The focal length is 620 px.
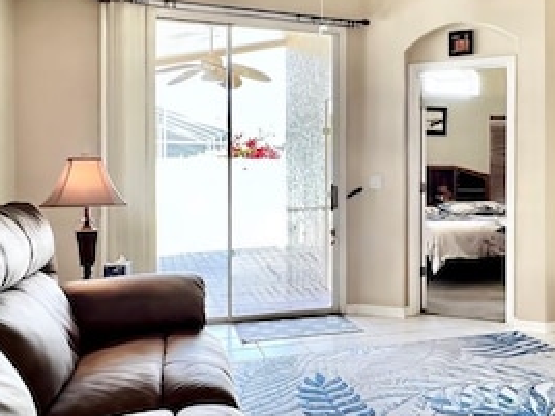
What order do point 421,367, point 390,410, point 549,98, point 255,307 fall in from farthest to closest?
point 255,307
point 549,98
point 421,367
point 390,410

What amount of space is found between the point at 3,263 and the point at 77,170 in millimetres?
1499

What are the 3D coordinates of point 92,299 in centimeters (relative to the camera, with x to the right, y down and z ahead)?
(-75, 38, 276)

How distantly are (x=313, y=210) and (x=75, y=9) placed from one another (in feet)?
7.28

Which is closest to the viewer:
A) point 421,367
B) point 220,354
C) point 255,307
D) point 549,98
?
point 220,354

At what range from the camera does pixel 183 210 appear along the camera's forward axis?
4.80 metres

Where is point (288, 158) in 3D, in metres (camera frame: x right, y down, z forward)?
(0.11, -0.39, 4.94)

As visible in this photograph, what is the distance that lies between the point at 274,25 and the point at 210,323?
2317 millimetres

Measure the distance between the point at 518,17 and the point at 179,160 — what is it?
270 cm

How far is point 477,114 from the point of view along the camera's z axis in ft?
27.0

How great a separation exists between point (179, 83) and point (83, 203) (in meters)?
1.54

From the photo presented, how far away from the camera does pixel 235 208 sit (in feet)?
16.0

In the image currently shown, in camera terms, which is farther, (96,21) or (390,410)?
(96,21)

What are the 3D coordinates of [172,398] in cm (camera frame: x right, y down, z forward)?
(-31, 58, 199)

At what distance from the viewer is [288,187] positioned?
4958 millimetres

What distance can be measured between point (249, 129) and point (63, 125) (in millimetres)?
1283

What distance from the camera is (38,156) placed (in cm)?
458

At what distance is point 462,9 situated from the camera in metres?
4.50

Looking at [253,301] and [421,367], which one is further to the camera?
[253,301]

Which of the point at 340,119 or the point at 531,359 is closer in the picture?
the point at 531,359

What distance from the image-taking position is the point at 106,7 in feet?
14.8

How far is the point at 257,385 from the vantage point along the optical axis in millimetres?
3412

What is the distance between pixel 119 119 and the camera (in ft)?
14.8
